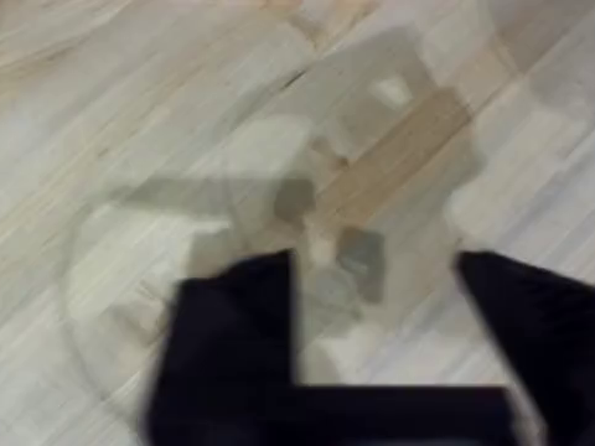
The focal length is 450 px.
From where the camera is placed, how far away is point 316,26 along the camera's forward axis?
16.15 inches

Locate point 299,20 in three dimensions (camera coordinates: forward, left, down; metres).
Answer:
(0.407, -0.001, -0.182)

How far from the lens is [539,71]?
45.1 centimetres

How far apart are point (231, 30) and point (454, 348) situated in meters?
0.35

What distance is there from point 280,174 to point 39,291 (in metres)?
0.22

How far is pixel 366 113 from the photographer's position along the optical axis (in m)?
0.42

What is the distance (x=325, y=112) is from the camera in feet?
1.34

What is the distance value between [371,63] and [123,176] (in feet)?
0.80

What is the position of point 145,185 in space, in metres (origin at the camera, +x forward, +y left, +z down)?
(0.375, 0.128, -0.032)

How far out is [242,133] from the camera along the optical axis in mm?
393

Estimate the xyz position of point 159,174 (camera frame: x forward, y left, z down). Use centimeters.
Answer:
(37.8, 11.7, -4.2)

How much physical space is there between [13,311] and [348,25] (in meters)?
0.38

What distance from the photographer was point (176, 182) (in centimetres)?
38.0

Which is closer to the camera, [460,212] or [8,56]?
[8,56]

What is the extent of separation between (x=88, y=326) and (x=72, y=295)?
0.03 m

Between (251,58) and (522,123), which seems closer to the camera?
(251,58)

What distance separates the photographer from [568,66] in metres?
0.46

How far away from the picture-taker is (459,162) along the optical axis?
431 mm

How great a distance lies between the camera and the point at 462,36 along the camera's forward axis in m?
0.44

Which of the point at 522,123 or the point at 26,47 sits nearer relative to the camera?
the point at 26,47

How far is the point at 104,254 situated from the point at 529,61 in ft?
1.42
